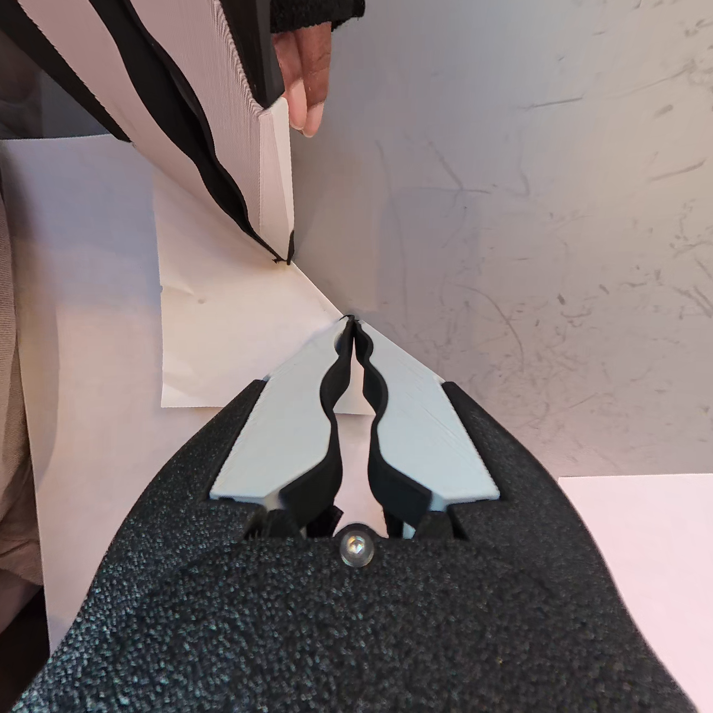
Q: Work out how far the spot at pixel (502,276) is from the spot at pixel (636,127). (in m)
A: Around 0.093 meters
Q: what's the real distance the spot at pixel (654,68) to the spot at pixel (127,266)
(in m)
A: Around 0.272 meters
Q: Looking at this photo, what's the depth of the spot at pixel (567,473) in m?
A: Around 0.159 meters
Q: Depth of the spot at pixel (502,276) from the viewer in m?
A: Around 0.151 meters
